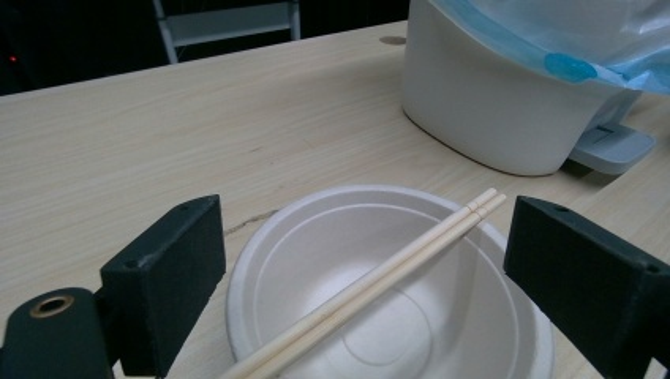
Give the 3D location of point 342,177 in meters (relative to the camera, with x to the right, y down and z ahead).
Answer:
(0.006, -0.010, 0.277)

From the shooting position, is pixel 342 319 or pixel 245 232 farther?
pixel 245 232

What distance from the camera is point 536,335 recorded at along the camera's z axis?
0.428ft

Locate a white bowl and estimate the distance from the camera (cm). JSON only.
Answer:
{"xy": [403, 327], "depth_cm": 17.6}

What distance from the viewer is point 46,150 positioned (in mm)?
301

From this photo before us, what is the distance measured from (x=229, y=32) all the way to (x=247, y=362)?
6.871 feet

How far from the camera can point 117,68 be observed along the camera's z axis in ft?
5.248

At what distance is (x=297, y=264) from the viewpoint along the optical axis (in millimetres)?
182

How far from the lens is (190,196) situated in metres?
0.256

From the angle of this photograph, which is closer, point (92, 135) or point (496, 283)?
point (496, 283)

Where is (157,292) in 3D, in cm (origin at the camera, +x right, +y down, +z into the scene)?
(-3.4, 2.0, 6.5)

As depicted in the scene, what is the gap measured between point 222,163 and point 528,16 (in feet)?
0.791

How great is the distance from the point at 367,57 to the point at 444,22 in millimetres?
249

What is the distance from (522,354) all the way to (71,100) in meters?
0.472

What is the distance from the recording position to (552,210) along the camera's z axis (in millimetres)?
87

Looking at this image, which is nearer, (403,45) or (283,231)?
(283,231)

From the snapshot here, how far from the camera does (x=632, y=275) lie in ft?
0.209

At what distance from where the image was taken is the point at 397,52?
20.07 inches
